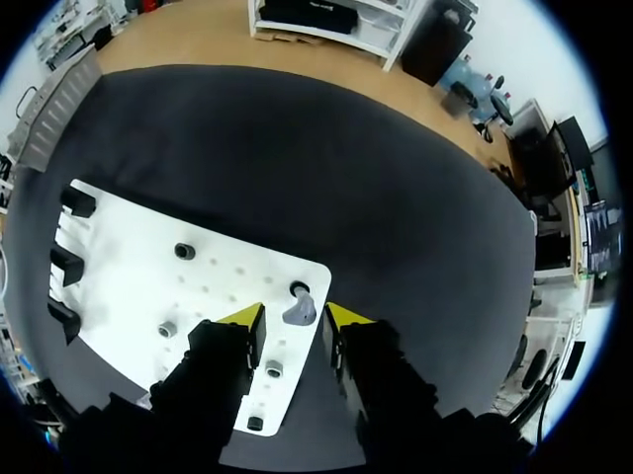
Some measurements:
Input: is the point at x=210, y=161 nearer to camera compared to the small grey earbud at x=300, y=310
(yes/no)
Output: No
Input: Is the point at x=274, y=289 less than 6 centimeters away from where the picture was taken? (yes/no)
Output: No
Input: Distance of the point at x=139, y=286 from the lens? Give it in centimeters.
Output: 12.1 centimeters
Input: Estimate depth: the point at x=390, y=116. Give it in centimeters.
Output: 18.0 centimeters
Input: Please estimate how far the small grey earbud at x=300, y=310 lies from the point at x=274, y=289. Give it in centimeters.
Output: 3.6 centimeters
Input: How far is the point at x=307, y=70 from where the picture was taken? Give it in centimeters.
Output: 109.6 centimeters
Input: The point at x=349, y=83 is less than 200 centimeters from camera, true? (yes/no)
Output: Yes
